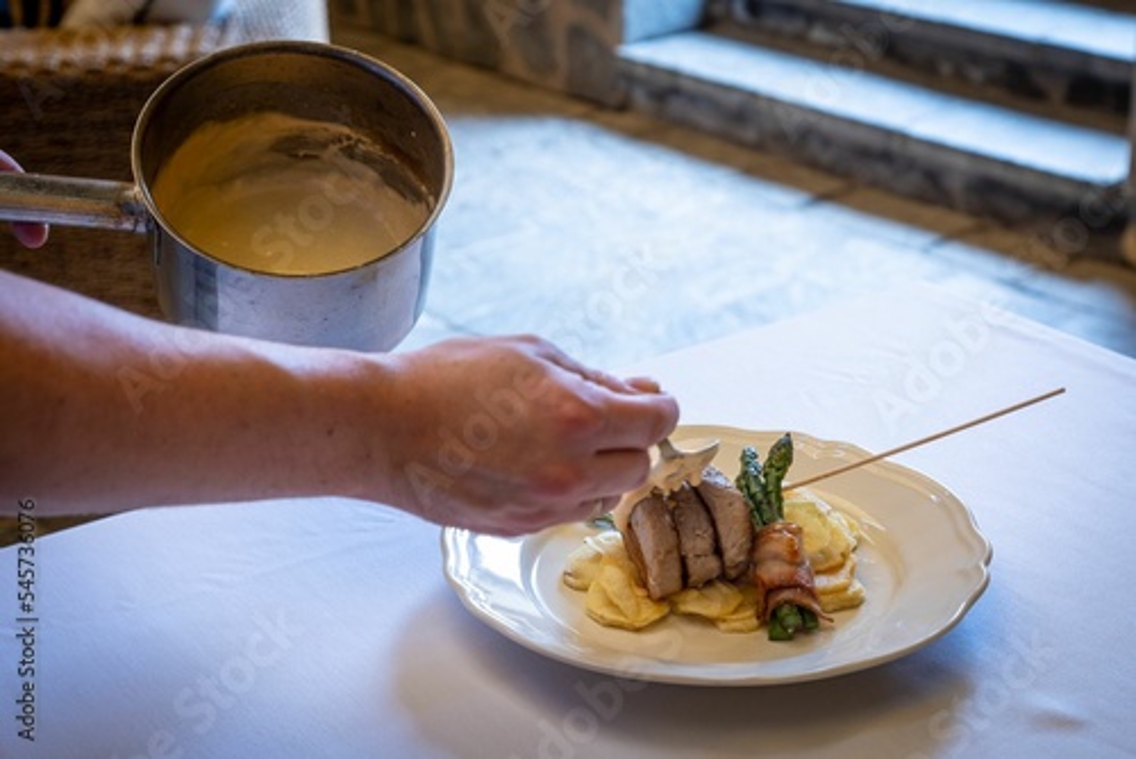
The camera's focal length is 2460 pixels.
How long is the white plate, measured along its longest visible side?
0.9 feet
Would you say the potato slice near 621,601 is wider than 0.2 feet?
No
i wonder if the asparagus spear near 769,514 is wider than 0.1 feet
No
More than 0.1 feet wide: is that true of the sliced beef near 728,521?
No
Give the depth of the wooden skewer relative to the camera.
4.6 feet
